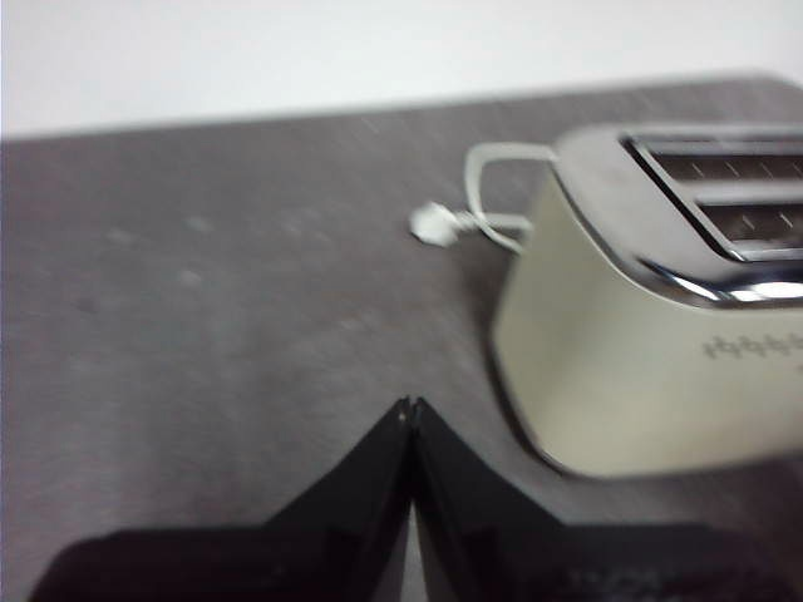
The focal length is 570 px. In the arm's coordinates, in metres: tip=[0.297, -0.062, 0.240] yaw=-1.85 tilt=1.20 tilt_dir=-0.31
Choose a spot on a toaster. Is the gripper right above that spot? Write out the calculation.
Toaster: pixel (648, 332)
Going straight down, the gripper lands: below the image
Offset right in the image ≈ 0.116 m
Offset up in the image ≈ 0.118 m
Image right, in the arm's axes = (cos(yaw), sin(yaw)) = (cos(-1.85), sin(-1.85)) = (-0.276, -0.961)
Image up, in the arm's axes = (-sin(yaw), cos(yaw)) = (0.961, -0.276)
Move = offset right × image right + offset up × image up = 0.116 × (-0.276, -0.961) + 0.118 × (0.961, -0.276) = (0.081, -0.144) m
Goal = tip + move = (0.297, -0.062) + (0.081, -0.144) = (0.378, -0.206) m
Distance to move = √(0.081² + (-0.144)²) = 0.165 m
Lined up (within 0.02 m)? 0.165 ≥ 0.02, so no
